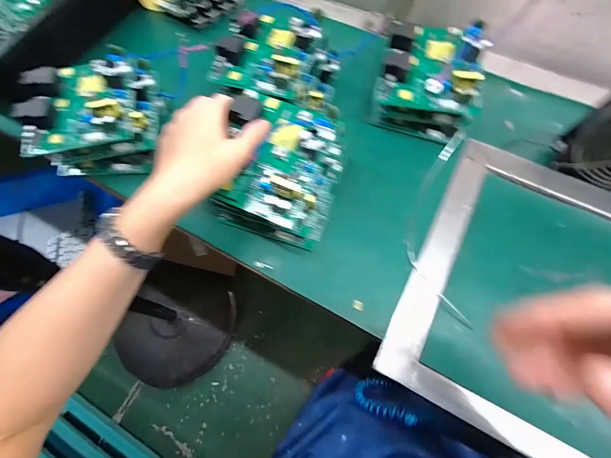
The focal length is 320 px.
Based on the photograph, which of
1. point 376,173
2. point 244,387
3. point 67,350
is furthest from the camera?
point 244,387

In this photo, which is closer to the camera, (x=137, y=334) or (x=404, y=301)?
(x=404, y=301)

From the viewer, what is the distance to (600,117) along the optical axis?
32.1 cm

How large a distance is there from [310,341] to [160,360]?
48.8 cm

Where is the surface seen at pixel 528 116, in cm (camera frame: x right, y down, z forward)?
(28.7, -14.5, 40.5)

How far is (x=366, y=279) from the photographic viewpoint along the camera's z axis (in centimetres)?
33.4

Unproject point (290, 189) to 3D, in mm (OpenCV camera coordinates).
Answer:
(-14, -37, 295)

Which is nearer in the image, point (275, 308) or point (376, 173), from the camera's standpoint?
point (376, 173)

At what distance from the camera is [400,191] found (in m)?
0.367

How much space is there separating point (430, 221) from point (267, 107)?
0.219m

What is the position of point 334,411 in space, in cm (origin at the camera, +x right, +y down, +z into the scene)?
(4.0, 25.7, 45.2)

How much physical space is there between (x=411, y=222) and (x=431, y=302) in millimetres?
88

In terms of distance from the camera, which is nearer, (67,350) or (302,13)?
(67,350)

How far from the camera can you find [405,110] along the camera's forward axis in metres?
0.378

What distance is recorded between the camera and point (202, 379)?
1003 millimetres

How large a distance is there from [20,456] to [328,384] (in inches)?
14.61

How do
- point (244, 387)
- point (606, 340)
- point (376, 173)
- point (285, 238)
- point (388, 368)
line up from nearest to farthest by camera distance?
point (606, 340) → point (388, 368) → point (285, 238) → point (376, 173) → point (244, 387)

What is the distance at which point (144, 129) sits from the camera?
36.3 centimetres

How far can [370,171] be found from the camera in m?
0.379

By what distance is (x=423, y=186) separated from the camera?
366 mm

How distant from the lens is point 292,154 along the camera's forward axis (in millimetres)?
319

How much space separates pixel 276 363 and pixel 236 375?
0.134 metres

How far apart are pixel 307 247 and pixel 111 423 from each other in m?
0.992
